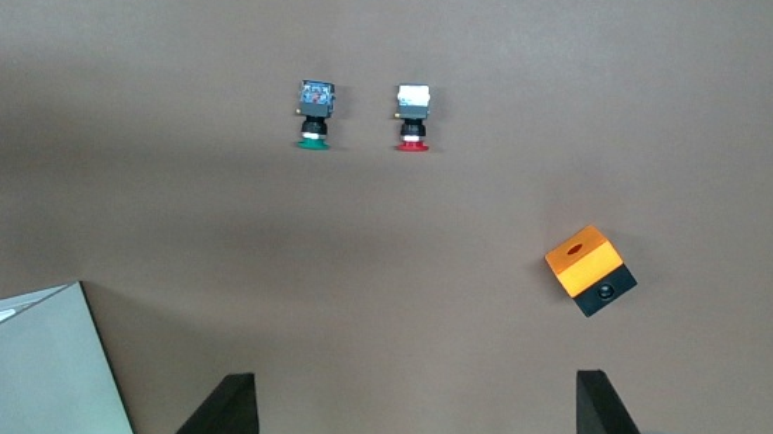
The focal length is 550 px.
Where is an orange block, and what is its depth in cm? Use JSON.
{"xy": [590, 270], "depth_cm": 61.8}
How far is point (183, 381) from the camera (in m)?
0.709
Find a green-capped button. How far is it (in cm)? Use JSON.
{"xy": [312, 113], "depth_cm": 62.2}
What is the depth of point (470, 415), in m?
0.730
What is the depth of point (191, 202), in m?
0.668
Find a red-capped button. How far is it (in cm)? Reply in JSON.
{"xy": [411, 115], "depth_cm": 62.9}
